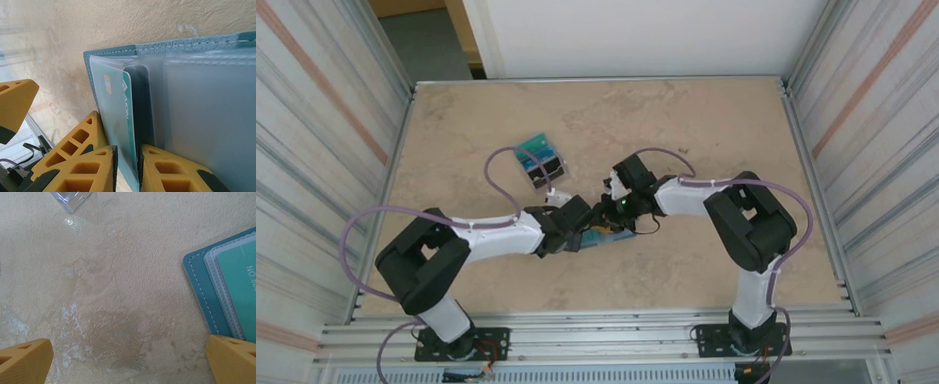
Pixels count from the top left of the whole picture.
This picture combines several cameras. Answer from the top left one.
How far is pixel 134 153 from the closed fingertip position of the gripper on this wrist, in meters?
0.01

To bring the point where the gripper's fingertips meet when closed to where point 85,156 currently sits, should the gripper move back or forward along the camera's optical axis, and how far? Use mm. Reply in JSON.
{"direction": "back", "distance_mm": 19}

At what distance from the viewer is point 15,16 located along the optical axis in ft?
0.79

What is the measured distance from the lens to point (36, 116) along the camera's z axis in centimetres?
41.1

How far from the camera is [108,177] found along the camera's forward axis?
0.07 metres

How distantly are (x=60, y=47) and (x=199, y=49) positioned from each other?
5.50 inches

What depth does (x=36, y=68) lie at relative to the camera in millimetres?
252

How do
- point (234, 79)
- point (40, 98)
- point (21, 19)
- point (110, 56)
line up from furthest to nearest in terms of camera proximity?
point (40, 98) > point (21, 19) > point (110, 56) > point (234, 79)

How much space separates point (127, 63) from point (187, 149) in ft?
0.16

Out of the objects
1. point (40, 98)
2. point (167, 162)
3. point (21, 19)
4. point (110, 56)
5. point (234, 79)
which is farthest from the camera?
point (40, 98)

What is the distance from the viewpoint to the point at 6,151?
60.9cm

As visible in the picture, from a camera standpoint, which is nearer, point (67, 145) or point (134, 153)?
point (134, 153)

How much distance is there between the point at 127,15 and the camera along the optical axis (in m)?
0.08

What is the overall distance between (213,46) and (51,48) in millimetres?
173

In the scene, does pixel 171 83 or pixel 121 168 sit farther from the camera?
pixel 121 168

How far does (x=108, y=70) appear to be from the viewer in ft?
0.27

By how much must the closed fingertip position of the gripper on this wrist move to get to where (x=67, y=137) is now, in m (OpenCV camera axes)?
(-0.044, -0.003, 0.020)

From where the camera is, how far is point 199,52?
0.192ft

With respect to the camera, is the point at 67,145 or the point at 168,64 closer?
the point at 168,64

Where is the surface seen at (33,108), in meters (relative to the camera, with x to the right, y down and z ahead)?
(-0.238, 0.036, 0.400)

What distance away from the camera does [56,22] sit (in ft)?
0.48

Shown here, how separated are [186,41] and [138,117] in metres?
0.04

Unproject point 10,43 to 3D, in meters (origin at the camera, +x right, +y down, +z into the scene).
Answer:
(-0.253, -0.113, 0.338)

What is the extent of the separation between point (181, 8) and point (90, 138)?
9.6 centimetres

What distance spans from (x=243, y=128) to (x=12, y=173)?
174 mm

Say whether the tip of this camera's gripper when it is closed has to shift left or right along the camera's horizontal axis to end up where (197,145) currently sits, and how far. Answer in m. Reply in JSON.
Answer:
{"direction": "right", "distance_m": 0.030}

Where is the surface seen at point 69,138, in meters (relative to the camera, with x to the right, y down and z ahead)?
(-0.042, 0.031, 0.113)
